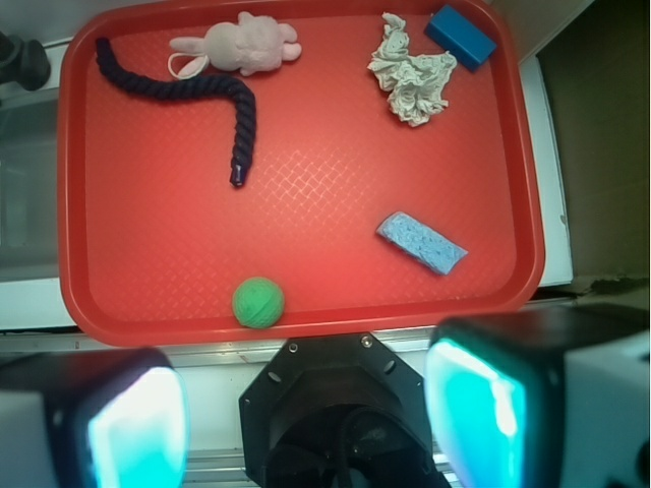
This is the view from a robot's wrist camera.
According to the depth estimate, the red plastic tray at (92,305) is 0.274 metres from the camera.
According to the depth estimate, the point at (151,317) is 0.278 metres from the camera.
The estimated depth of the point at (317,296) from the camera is 0.283 metres.
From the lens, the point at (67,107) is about 0.275 metres away.
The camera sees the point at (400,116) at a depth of 0.291 metres.
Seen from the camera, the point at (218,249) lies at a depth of 0.283 metres.
